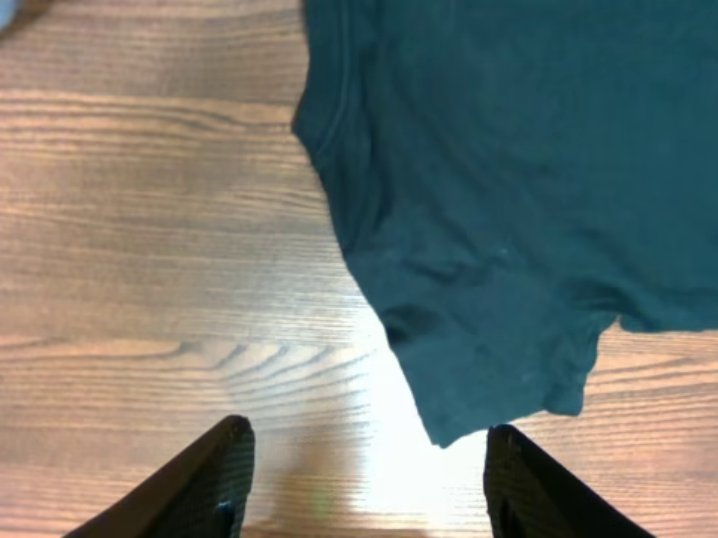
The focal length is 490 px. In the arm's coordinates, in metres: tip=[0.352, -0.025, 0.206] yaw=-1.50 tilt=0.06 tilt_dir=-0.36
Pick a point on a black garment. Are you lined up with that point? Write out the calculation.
Black garment: pixel (578, 151)
Going straight down, the gripper lands at: (363, 186)
Gap right in the image ≈ 0.127 m
Gap up in the image ≈ 0.021 m
Image right, in the arm's axes = (cos(yaw), sin(yaw)) = (cos(-1.50), sin(-1.50)) = (0.071, -0.997)
Image up, in the arm's axes = (-sin(yaw), cos(yaw)) = (0.997, 0.071)
Move = gap right · image right + gap up · image up = 0.127 · (0.071, -0.997) + 0.021 · (0.997, 0.071) = (0.030, -0.125) m
Goal = tip + move = (0.352, -0.025) + (0.030, -0.125) = (0.382, -0.150) m
Distance to move = √(0.030² + (-0.125)²) = 0.129 m
Lined up (within 0.02 m)? 0.129 ≥ 0.02, so no
